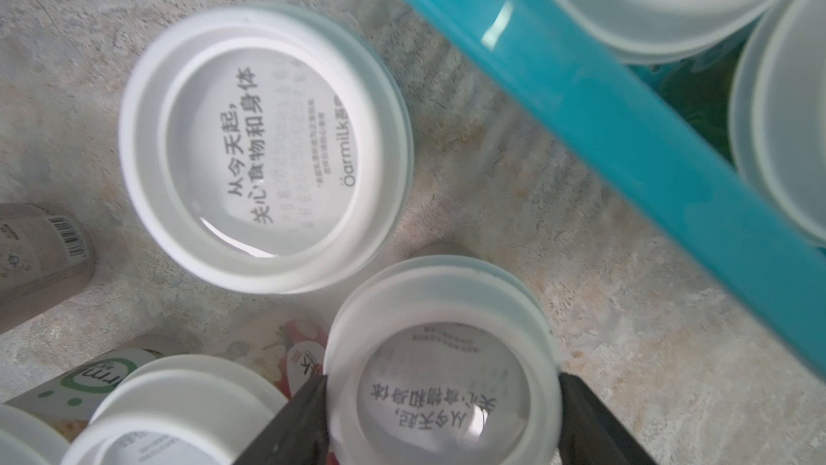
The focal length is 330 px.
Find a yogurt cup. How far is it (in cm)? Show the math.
Location: (267, 145)
Opposite edges: (119, 148), (413, 148)
Apparent size = 413 - 119 = 294 px
Actual size ~ 7.1 cm
Distance from the camera = focal length * actual size / apparent size = 330 * 7.1 / 294 = 8.0 cm
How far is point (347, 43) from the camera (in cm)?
8.5
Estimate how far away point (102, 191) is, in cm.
16.7
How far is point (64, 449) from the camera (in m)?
0.110
